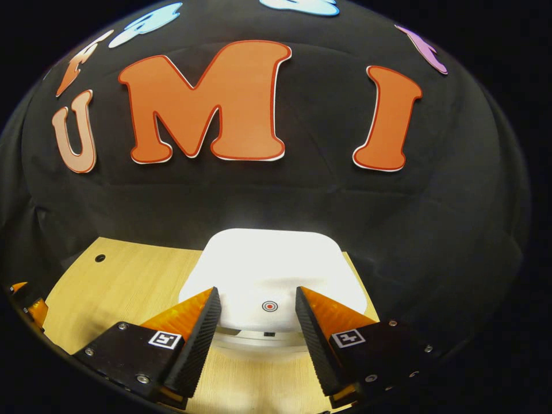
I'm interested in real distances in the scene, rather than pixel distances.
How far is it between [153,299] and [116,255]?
316mm

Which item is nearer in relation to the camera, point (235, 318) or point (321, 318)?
point (321, 318)

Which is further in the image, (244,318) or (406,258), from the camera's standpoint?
(406,258)

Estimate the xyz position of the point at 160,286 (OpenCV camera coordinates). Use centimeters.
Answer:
(-34.5, 27.5, 43.8)

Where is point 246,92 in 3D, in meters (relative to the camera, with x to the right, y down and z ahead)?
(-0.046, -0.234, 0.271)

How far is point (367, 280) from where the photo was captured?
64.5cm

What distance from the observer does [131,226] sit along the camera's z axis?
520mm

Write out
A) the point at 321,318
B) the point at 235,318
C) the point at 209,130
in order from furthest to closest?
the point at 209,130
the point at 235,318
the point at 321,318

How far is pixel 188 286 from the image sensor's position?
17.7cm

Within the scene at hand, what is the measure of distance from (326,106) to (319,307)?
35.9 centimetres

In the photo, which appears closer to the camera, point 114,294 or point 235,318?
point 235,318

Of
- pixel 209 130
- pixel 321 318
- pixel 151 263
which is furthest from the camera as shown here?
pixel 151 263

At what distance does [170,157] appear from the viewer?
35.0cm

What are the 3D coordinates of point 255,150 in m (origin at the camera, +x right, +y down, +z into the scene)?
(-0.039, -0.129, 0.359)

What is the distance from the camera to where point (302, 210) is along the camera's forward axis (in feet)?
1.578

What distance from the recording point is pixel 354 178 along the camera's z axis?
16.44 inches

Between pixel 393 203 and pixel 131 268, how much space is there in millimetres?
890

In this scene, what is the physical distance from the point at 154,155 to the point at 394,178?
23.44 inches

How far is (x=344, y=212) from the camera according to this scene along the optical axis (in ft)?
1.619

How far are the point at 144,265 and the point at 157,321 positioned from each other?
23.56 inches

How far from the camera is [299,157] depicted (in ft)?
1.238

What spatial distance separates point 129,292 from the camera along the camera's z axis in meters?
0.377

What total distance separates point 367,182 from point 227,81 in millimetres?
399
